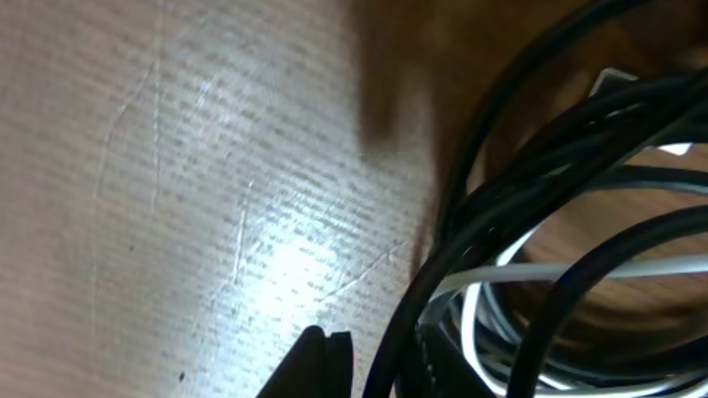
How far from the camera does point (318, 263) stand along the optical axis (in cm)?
13.4

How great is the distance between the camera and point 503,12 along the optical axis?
0.098m

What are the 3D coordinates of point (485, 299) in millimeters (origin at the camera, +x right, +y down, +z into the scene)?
(33, 25, 120)

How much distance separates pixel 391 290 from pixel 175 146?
0.071 meters

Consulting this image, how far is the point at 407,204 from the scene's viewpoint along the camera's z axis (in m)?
0.123

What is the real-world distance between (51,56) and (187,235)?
54 mm

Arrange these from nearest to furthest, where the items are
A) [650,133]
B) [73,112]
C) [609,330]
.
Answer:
1. [650,133]
2. [73,112]
3. [609,330]

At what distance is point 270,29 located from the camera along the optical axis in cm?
10.2

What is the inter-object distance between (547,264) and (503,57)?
0.049 meters

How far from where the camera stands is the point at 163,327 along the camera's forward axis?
15.0cm

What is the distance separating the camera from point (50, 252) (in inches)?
5.39

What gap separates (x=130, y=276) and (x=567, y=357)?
0.129 meters

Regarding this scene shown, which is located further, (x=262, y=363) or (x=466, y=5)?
(x=262, y=363)

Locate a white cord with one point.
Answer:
[622, 268]

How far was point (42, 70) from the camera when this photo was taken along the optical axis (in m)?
0.109

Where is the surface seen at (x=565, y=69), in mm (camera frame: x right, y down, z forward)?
(47, -29, 103)

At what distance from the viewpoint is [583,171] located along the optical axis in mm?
99

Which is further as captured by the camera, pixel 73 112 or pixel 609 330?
pixel 609 330
